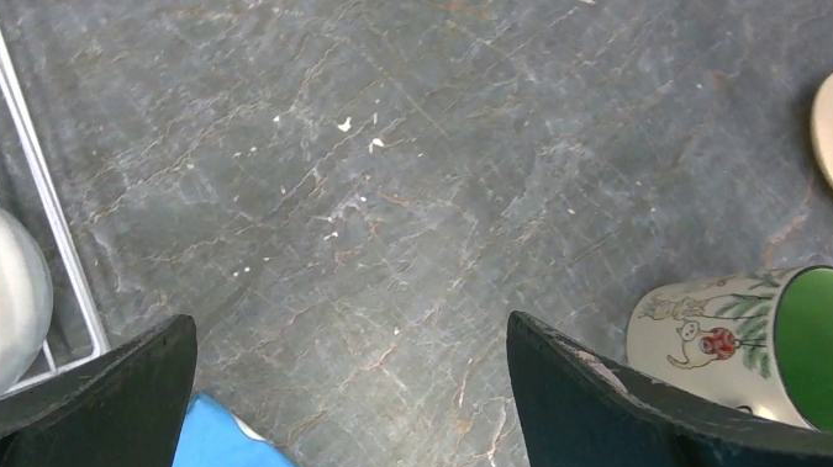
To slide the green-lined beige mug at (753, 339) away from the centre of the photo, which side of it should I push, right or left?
left
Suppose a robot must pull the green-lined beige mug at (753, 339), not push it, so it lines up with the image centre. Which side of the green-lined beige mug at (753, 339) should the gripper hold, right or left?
left
